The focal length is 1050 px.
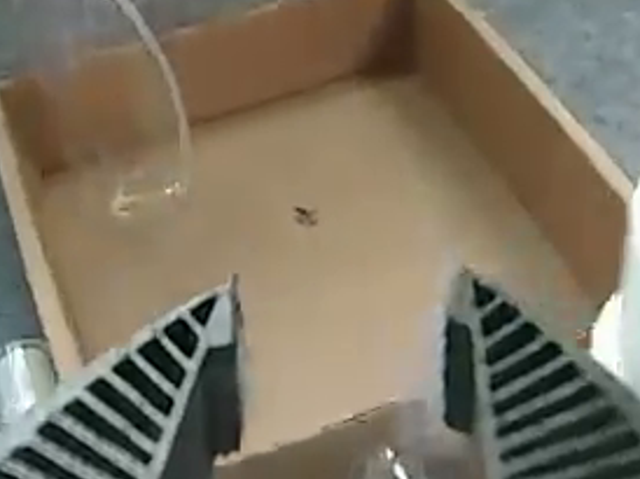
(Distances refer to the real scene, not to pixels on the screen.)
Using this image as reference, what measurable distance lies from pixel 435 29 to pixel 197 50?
0.259 ft

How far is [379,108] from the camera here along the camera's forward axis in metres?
0.364

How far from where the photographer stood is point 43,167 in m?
0.342

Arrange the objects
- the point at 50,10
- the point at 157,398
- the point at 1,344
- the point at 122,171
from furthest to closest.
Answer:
the point at 122,171 → the point at 1,344 → the point at 50,10 → the point at 157,398

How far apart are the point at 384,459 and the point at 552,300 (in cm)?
7.8

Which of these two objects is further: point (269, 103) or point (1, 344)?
point (269, 103)

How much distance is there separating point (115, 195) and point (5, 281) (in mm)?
45

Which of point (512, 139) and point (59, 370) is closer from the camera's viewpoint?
point (59, 370)

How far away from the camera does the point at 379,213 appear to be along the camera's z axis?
332mm

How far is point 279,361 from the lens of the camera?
297 mm

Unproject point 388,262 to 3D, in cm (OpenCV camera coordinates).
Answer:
(2.1, 0.7, 31.8)

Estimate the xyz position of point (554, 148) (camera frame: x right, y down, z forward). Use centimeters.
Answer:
(6.6, -2.6, 30.1)

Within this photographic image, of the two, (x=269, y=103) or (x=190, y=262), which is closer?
(x=190, y=262)

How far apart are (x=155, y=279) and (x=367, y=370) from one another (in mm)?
71

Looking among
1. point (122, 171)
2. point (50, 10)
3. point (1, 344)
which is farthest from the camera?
point (122, 171)

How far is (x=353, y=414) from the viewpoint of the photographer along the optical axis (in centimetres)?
24.3

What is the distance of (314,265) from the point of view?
32.0cm

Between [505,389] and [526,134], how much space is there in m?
0.211

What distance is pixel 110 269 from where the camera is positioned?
1.053 feet

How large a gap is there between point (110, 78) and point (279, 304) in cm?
8.2

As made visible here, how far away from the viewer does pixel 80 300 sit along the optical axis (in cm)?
31.3

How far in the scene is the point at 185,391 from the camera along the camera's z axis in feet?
0.385

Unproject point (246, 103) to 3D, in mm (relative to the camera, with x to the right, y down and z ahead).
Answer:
(-26, -47, 365)
